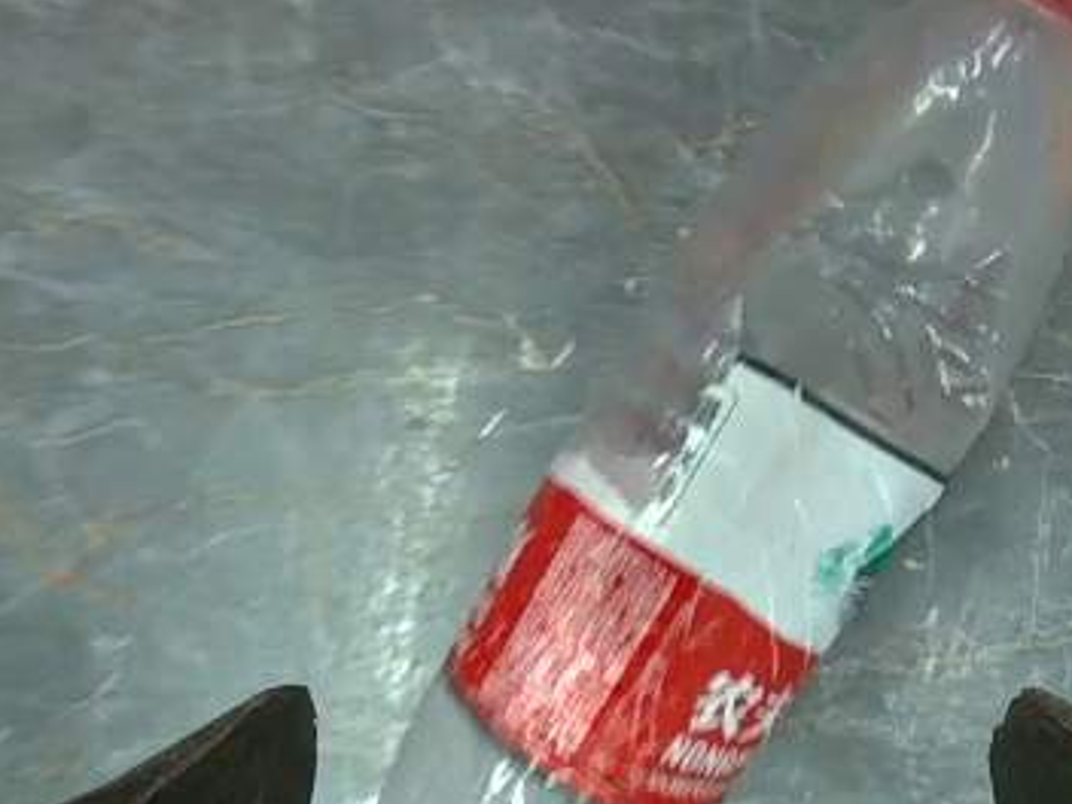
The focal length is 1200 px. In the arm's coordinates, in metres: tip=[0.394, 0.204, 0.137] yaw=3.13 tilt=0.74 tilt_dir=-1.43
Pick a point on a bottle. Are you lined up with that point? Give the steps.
Bottle: pixel (845, 312)
Where the gripper would land if it went straight down: (699, 623)
Gap right in the picture ≈ 0.024 m
Gap up in the picture ≈ 0.052 m
Picture right, in the arm's axes = (cos(yaw), sin(yaw)) = (cos(3.13), sin(3.13)) = (-1.000, 0.012)
Picture up, in the arm's axes = (-sin(yaw), cos(yaw)) = (-0.012, -1.000)
Move = gap right × picture right + gap up × picture up = 0.024 × (-1.000, 0.012) + 0.052 × (-0.012, -1.000) = (-0.025, -0.052) m
New position = tip + move = (0.394, 0.204) + (-0.025, -0.052) = (0.369, 0.152) m
Distance to move = √((-0.025)² + (-0.052)²) = 0.058 m
Lined up (within 0.02 m)? 0.058 ≥ 0.02, so no
